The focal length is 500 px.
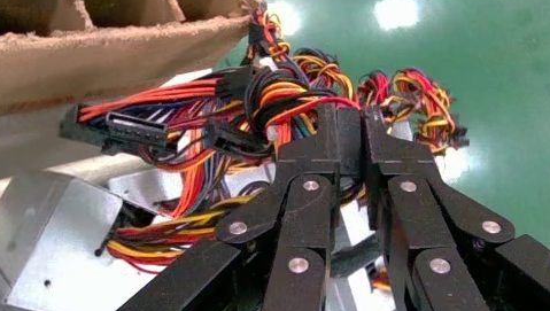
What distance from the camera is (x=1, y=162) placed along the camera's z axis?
1.990 ft

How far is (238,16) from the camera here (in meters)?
0.570

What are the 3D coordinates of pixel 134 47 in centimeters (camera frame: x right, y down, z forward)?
(-13.5, -10.5, 49.1)

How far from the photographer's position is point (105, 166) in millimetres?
472

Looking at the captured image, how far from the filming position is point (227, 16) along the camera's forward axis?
587 millimetres

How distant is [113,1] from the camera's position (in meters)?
0.560

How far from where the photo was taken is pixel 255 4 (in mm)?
563

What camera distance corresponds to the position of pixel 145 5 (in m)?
0.536

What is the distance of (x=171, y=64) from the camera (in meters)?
0.590

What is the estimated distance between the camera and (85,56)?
0.472 metres
